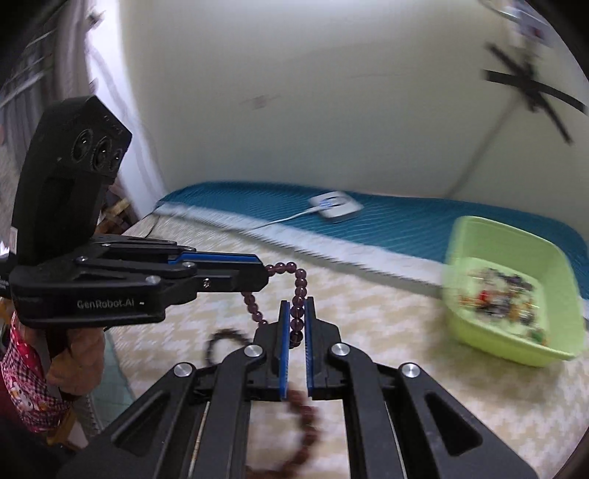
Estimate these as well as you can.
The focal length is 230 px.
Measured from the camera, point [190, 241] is 40.0cm away.
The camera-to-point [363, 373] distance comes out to 6.3cm.
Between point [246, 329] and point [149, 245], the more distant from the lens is point [246, 329].
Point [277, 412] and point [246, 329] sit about 9.7cm from each other.
